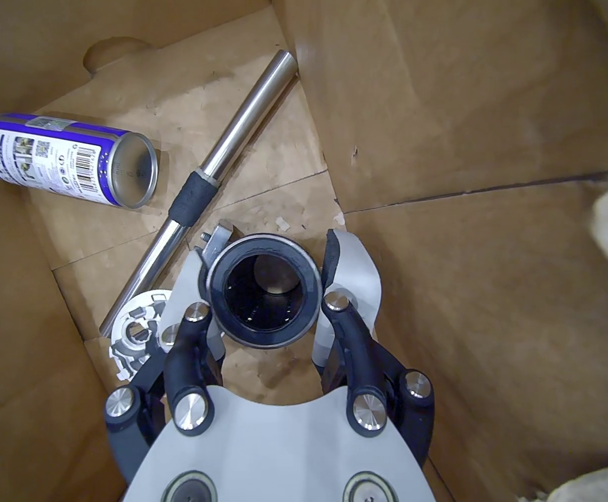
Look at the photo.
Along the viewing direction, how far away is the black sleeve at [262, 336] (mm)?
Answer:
Depth: 109 millimetres.
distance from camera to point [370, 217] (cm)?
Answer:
The camera is 11.5 centimetres from point [370, 217].
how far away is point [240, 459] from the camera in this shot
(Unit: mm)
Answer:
About 50 millimetres from the camera.
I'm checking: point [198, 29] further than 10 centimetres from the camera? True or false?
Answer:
True.
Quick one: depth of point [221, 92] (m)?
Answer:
Approximately 0.155 metres.
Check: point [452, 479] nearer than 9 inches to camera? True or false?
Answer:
True.
